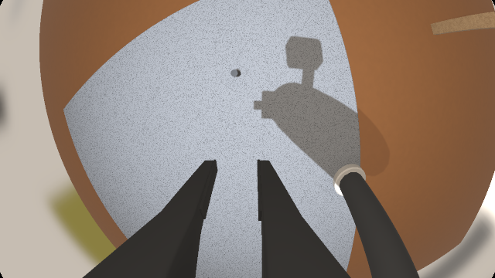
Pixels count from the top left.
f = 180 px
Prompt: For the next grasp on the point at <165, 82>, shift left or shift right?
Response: Left

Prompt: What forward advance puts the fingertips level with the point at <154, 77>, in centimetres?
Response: 33.6 cm

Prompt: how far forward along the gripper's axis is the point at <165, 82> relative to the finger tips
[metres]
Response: 0.328 m

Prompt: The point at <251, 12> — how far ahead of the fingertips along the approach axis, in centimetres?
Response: 32.3 cm

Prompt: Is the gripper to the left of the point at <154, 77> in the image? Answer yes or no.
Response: No

